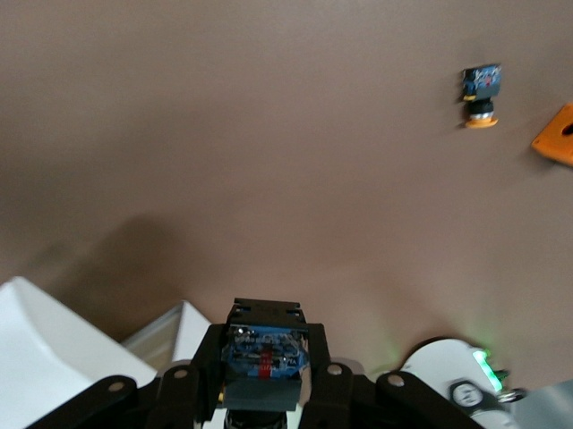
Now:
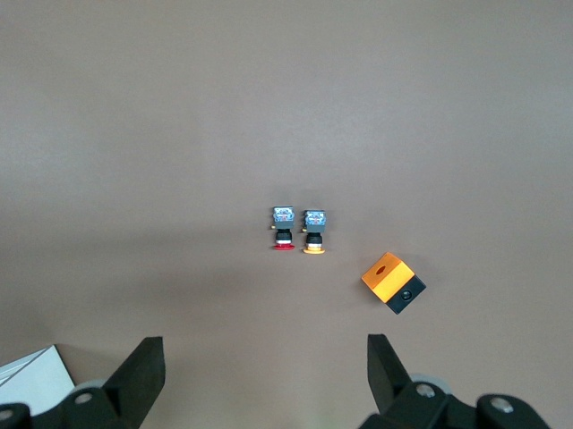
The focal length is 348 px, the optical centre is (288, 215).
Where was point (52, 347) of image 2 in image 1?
[185, 301]
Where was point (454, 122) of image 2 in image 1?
out of view
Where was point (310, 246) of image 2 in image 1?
[477, 118]
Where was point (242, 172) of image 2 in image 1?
[377, 32]
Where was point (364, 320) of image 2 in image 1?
[531, 193]
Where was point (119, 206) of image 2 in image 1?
[219, 122]
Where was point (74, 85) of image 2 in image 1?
out of view
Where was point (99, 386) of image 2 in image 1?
on the gripper
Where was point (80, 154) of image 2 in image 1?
[145, 57]
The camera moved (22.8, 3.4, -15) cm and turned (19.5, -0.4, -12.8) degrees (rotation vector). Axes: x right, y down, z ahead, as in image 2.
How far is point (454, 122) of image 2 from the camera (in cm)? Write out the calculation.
In image 1: out of view, so can't triangulate
Depth ≈ 63.2 cm
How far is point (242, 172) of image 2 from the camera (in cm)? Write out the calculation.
In image 1: (377, 32)
Lens distortion: small
With the camera's turn undone = (377, 32) rotated by (-19.5, 0.4, 12.8) degrees = (393, 185)
Disparity in x = 393 - 242 = 151 px
Pixels from centre = 393 - 288 = 105 px
Depth = (focal length × move right - pixels from centre × move ahead) / disparity = (348 × 22.8 - 105 × (-15)) / 151 = (7934.4 - (-1575)) / 151 = 9509.4 / 151 = 63.0 cm
